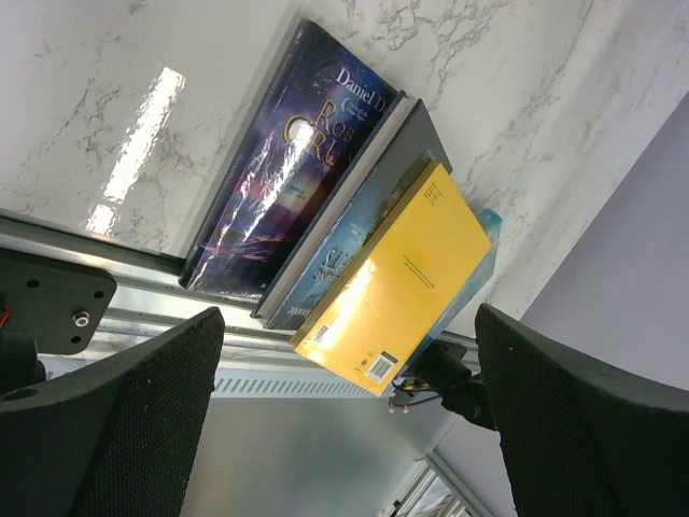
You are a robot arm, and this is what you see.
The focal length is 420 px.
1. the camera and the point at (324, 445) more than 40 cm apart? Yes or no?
yes
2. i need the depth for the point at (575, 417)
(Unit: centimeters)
about 8.1 cm
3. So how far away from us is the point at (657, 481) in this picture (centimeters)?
about 6.1 cm
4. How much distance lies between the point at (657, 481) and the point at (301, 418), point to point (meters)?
about 0.541 m
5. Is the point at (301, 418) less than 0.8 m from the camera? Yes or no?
yes
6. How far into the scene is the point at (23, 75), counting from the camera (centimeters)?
about 22.5 cm
